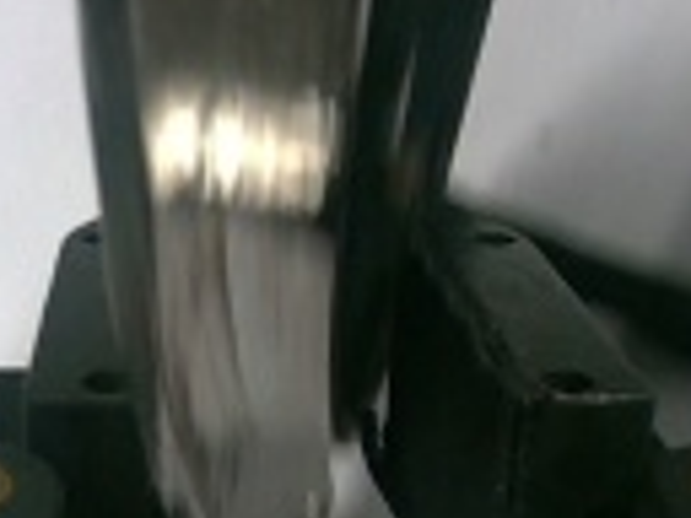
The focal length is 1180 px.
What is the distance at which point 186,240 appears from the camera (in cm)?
7.2

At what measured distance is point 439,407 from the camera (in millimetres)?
93

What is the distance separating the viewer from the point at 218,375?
0.076 metres

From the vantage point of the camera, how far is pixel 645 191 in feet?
0.585

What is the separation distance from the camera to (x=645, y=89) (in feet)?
0.632

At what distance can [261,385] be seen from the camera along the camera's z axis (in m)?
0.077

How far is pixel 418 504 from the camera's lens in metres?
0.098

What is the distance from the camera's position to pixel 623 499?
0.273ft

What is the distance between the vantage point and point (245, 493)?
80 millimetres
